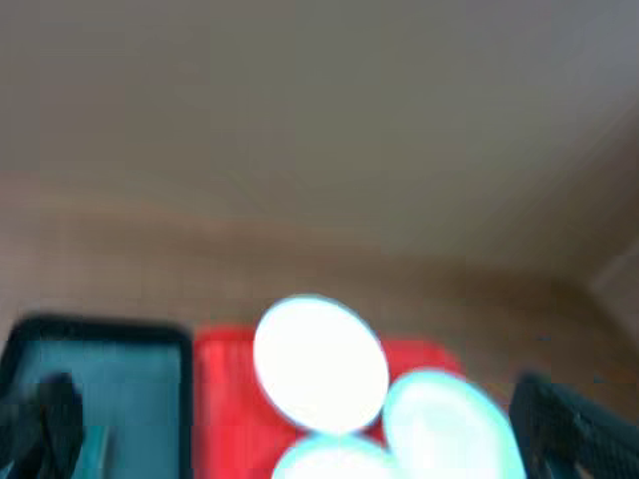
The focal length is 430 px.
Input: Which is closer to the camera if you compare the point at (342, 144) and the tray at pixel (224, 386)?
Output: tray at pixel (224, 386)
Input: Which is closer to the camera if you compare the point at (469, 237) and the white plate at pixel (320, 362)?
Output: white plate at pixel (320, 362)
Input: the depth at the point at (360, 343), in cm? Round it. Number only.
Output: 63
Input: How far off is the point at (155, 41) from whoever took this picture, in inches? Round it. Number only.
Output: 21
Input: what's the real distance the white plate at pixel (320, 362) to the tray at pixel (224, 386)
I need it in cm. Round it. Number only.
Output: 13
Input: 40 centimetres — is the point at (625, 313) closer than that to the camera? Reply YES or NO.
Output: NO
